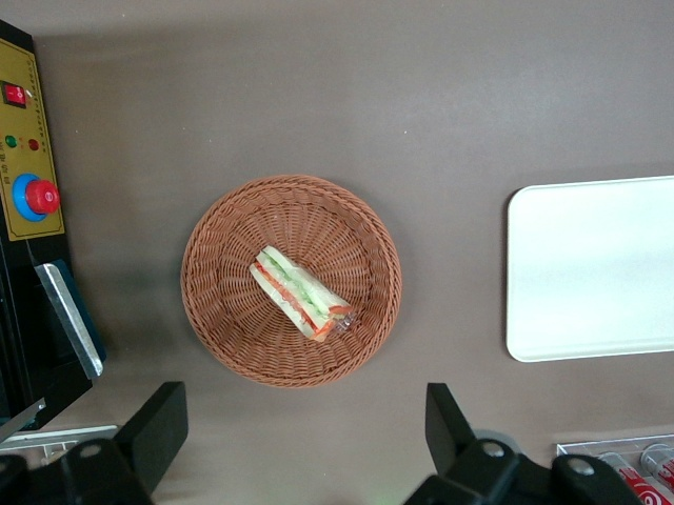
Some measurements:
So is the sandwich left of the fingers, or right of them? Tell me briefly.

Easy: left.

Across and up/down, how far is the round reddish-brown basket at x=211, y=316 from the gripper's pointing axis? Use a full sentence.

Move the gripper 6.5 inches to the left and 3.8 inches down.

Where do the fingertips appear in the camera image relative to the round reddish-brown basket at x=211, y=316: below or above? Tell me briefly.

The fingertips appear below the round reddish-brown basket at x=211, y=316 in the camera image.

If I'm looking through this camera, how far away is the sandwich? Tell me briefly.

Depth: 19.9 inches.

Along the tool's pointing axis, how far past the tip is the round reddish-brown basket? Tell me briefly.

Estimated 15.7 inches.

